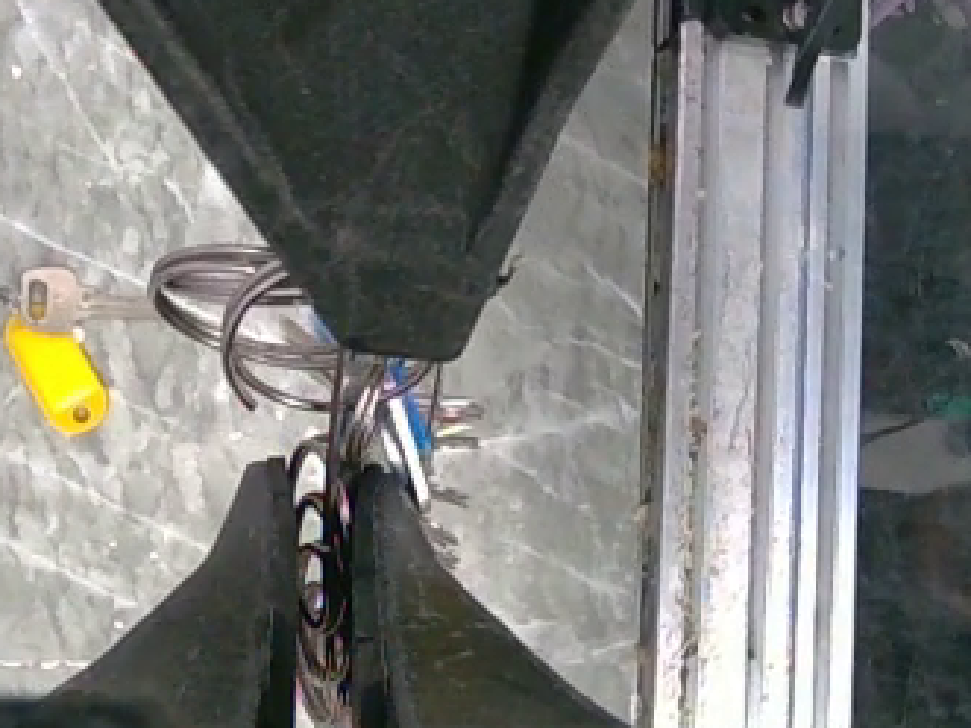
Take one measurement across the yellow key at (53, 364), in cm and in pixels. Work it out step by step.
Actual size ≈ 4.4 cm
Edge pixels: (28, 323), (92, 428)
Size in the image = √((92 - 28)² + (428 - 323)²) = 123 px
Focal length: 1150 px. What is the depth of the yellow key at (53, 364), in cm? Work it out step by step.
Distance from the camera = focal length × actual size / size in the image = 1150 × 4.4 / 123 = 41.1 cm
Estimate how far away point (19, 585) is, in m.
0.406
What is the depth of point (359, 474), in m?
0.134
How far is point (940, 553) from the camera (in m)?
0.492
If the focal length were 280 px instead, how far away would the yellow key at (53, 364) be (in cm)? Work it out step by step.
Distance from the camera = focal length × actual size / size in the image = 280 × 4.4 / 123 = 10.0 cm
